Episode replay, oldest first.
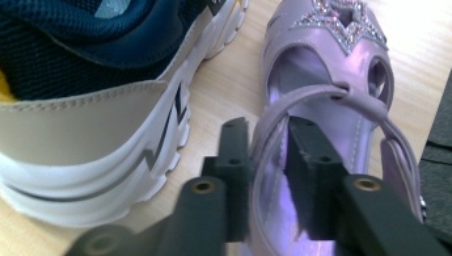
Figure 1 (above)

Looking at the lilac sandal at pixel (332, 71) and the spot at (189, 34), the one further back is the spot at (189, 34).
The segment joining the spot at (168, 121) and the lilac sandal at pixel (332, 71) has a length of 7.6 cm.
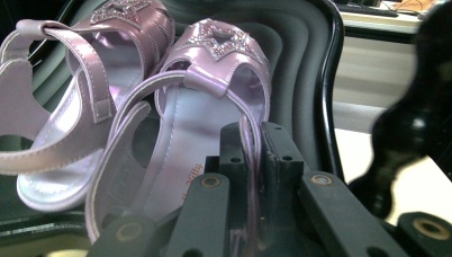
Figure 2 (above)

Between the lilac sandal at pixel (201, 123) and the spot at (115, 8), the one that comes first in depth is the lilac sandal at pixel (201, 123).
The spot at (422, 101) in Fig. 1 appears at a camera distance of 17.2 cm.
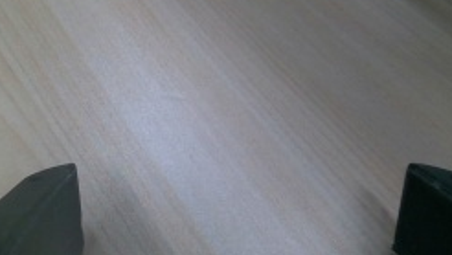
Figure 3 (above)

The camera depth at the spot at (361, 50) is 13.9 cm.
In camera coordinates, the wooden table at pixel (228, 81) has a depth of 13.0 cm.
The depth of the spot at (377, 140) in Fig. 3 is 11.9 cm.
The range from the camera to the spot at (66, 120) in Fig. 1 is 9.1 cm.
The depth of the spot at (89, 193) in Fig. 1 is 11.4 cm.
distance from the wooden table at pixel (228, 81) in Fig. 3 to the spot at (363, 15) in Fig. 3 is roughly 5.7 cm
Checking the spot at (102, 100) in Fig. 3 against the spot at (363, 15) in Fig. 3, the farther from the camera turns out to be the spot at (363, 15) in Fig. 3.
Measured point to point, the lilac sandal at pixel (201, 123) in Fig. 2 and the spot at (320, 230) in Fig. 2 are 10.2 cm apart.
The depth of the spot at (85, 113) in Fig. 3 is 12.1 cm.
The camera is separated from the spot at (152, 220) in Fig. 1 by 13.7 cm.
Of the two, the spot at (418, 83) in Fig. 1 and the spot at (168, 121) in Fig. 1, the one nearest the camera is the spot at (168, 121) in Fig. 1.
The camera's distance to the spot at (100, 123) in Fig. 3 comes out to 11.9 cm.
